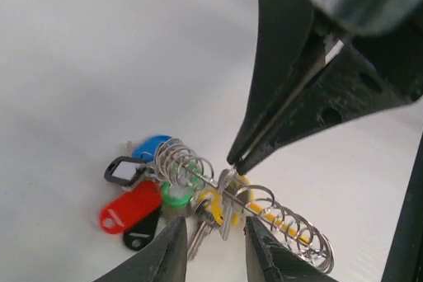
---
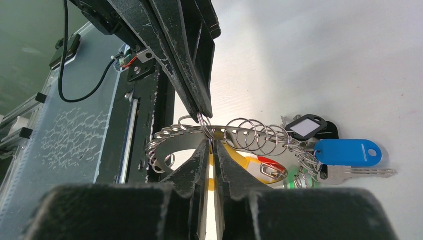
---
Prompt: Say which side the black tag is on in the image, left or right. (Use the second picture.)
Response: right

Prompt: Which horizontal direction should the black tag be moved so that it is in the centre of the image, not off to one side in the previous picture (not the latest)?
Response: right

